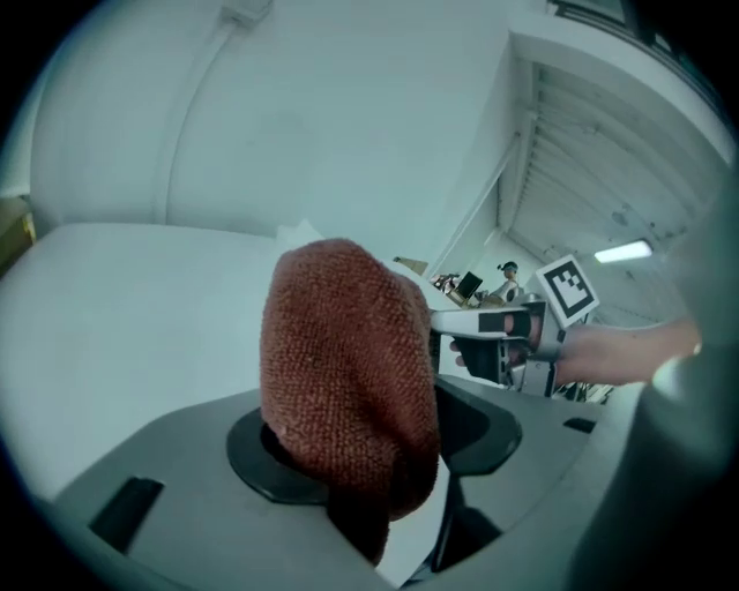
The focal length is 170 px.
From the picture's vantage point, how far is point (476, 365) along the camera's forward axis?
19.8 centimetres

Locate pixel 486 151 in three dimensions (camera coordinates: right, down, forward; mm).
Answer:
(920, -1143, 1014)

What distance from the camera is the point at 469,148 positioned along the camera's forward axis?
83.8cm

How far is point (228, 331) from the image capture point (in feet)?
0.577

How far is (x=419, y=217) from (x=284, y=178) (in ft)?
2.563

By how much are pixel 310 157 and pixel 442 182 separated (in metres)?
0.824

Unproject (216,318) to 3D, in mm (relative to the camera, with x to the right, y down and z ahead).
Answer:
(-197, 31, 178)

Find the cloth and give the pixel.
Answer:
[346,369]

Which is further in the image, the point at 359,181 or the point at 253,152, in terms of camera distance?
the point at 359,181

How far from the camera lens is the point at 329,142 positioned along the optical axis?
0.398m

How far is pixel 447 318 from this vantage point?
6.82 inches

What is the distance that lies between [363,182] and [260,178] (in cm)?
34.6

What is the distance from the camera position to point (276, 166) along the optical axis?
0.359 m

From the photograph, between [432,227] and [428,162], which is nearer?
[428,162]

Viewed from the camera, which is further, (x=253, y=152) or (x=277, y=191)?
(x=277, y=191)

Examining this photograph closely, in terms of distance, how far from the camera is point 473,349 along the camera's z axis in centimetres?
19.7

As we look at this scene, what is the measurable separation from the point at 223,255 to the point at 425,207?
994 millimetres

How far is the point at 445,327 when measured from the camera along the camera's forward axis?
173 millimetres
